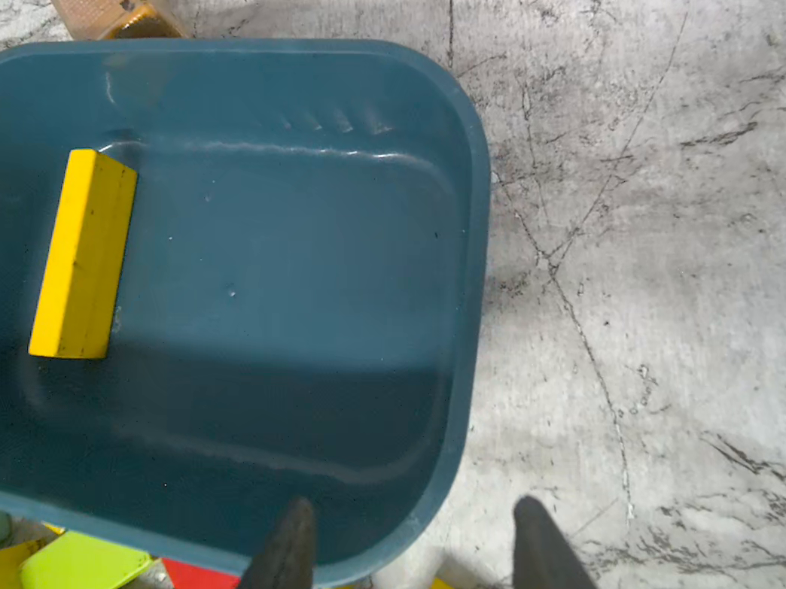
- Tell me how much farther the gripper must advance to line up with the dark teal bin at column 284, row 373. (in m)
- 0.115 m.
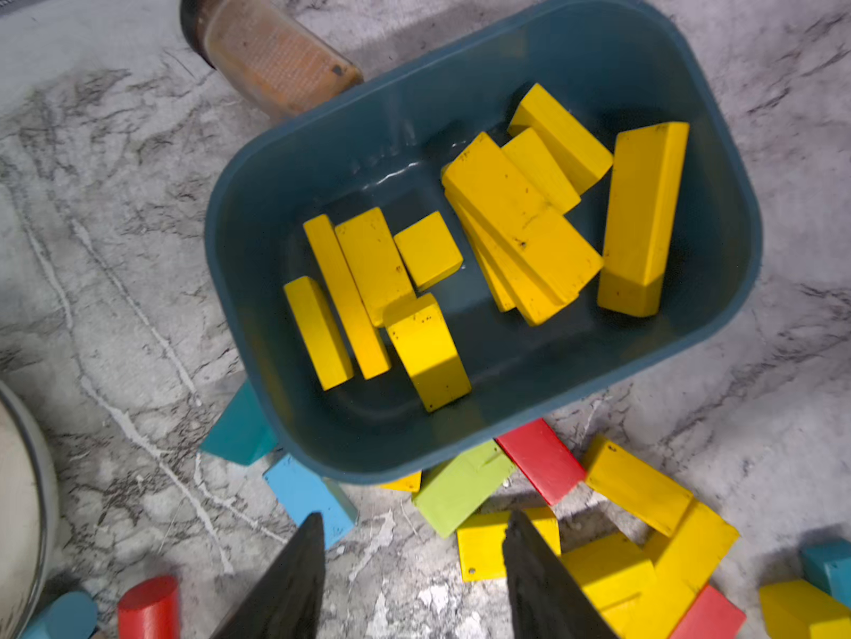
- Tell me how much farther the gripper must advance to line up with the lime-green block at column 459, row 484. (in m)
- 0.084 m.
